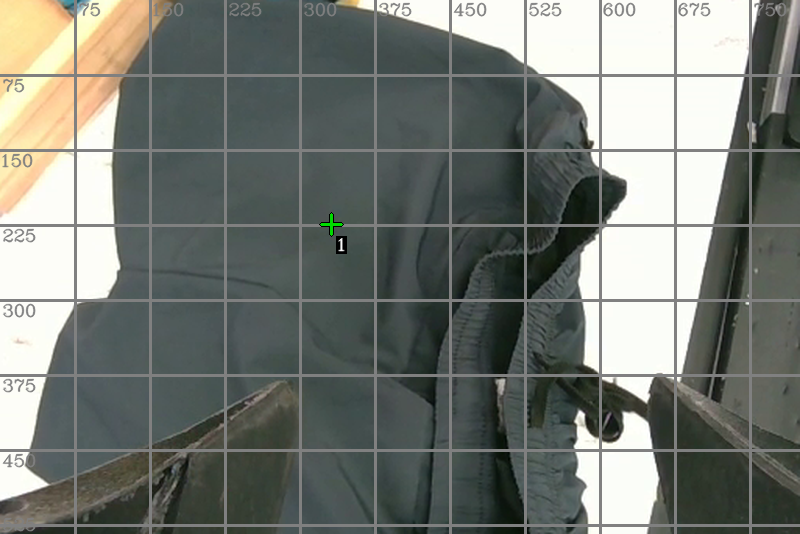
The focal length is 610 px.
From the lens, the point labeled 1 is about 41.3cm away.
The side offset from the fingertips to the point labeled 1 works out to 9.7cm left.
